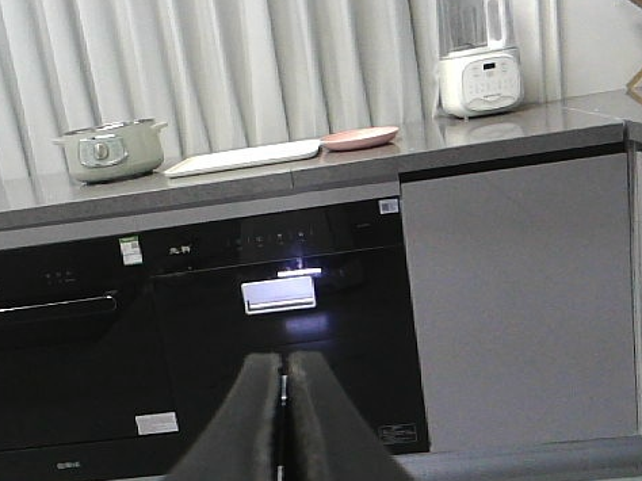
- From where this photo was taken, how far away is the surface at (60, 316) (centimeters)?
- 152.4cm
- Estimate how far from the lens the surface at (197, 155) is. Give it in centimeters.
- 203.5cm
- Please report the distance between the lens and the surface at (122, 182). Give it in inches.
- 64.5in
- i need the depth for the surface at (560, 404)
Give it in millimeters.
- 1565mm
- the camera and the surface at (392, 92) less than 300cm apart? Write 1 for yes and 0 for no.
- 1
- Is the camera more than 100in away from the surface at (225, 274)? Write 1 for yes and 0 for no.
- 0
